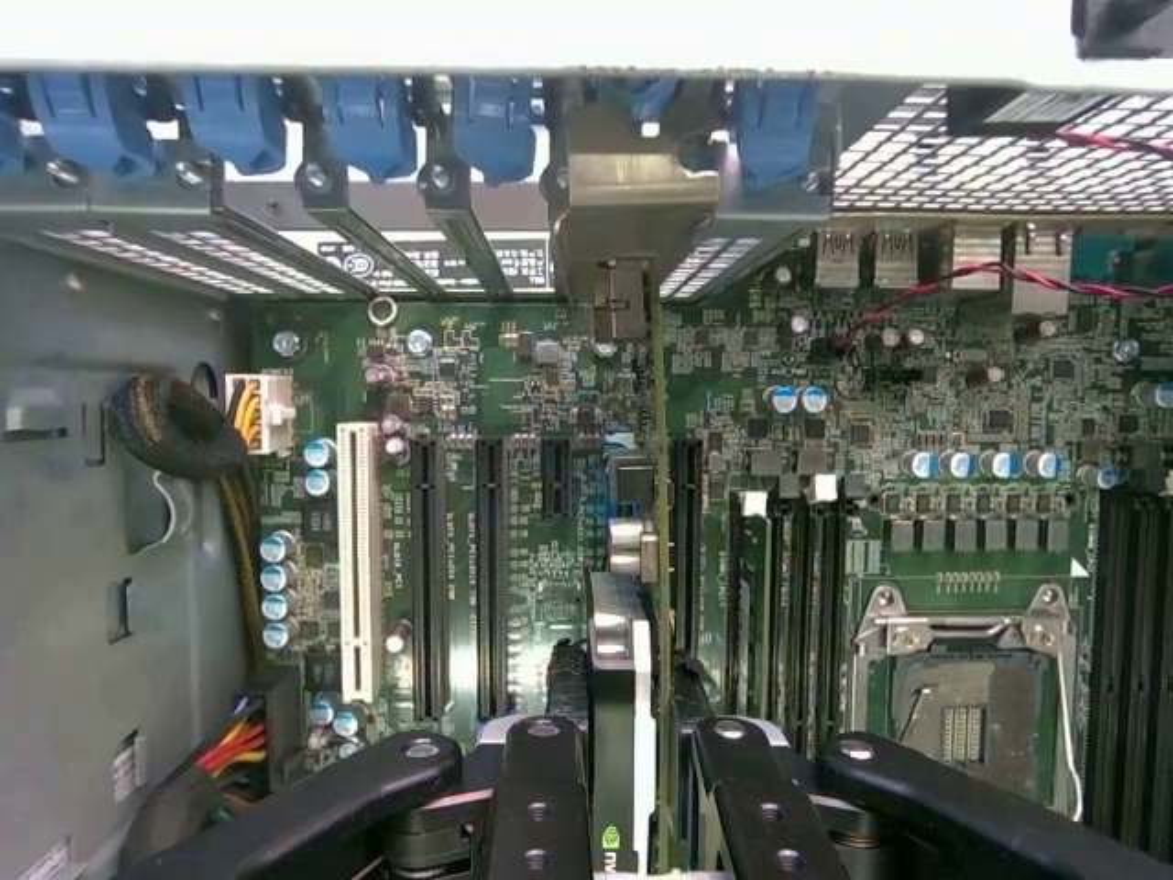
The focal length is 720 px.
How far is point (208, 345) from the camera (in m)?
0.211
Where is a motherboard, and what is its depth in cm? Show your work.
Pixel: (889, 477)
Endpoints: (262, 484), (1096, 534)
Span in the image = √((1096 - 262)² + (534 - 484)²) = 835 px
Physical span ≈ 27.3 cm
Depth = focal length × physical span / span in the image = 720 × 27.3 / 835 = 23.5 cm
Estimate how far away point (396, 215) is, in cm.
12.9
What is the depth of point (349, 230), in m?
0.135
